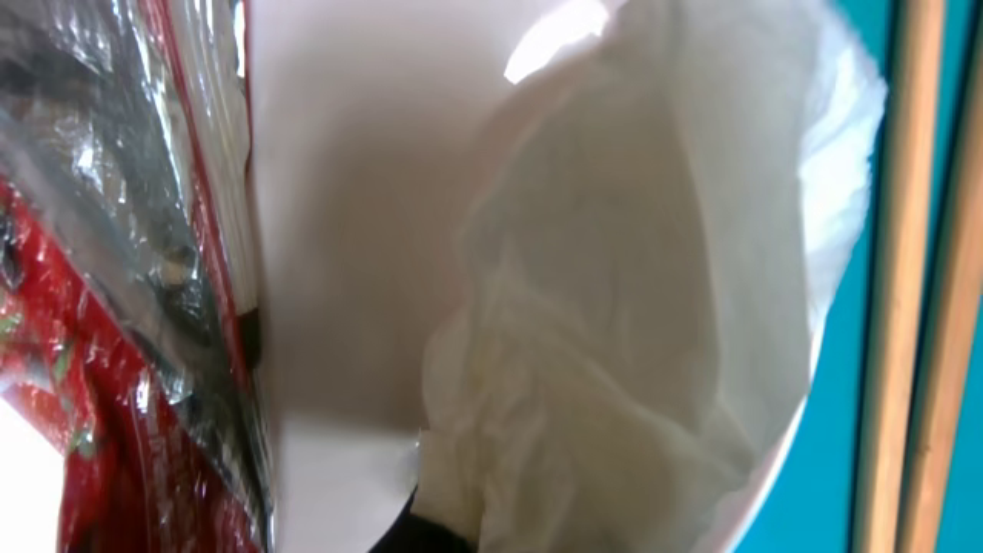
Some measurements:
[INFO] Euclidean distance to the crumpled white tissue from fingertips: 4.2 cm.
[INFO] TCP to the small red crinkled wrapper along tool axis: 1.2 cm.
[INFO] the small red crinkled wrapper L-R distance from jaws: 7.3 cm left.
[INFO] wrist image vertical delta from the gripper's centerline to the small red crinkled wrapper: 2.5 cm up.
